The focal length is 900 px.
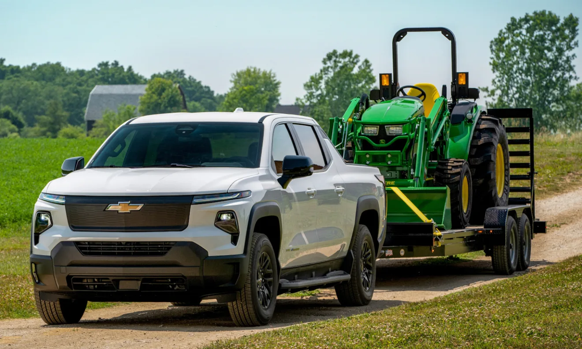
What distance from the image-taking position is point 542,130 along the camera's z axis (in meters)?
41.9

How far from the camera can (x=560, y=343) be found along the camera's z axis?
6453 millimetres

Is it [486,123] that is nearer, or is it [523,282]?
[523,282]

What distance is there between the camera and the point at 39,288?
800cm

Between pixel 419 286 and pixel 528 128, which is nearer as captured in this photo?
pixel 419 286

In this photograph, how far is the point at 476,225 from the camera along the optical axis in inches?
575

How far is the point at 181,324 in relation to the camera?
8625 millimetres

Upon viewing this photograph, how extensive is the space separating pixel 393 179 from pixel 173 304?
424cm

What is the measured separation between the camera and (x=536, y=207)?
25.8 m

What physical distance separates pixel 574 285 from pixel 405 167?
4.14 metres

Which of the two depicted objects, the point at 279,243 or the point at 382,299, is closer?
the point at 279,243

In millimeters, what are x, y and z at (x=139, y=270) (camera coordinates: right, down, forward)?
(-1276, 809, 7574)

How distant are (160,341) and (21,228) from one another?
18.3m

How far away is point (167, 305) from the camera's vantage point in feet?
36.2

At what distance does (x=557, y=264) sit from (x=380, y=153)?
318 cm

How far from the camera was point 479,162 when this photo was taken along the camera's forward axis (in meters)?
14.6

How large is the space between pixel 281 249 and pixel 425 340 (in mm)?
2198

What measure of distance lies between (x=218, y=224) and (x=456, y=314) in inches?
91.3

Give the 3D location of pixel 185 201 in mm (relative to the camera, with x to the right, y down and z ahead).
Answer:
(-890, 227, 7555)

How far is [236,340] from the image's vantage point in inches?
270

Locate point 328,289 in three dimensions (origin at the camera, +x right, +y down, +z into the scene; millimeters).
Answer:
(527, 1629, 12688)

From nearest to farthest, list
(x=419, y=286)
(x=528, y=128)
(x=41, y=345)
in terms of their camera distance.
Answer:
(x=41, y=345) < (x=419, y=286) < (x=528, y=128)

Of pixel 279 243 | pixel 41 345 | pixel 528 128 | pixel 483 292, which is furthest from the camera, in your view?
pixel 528 128
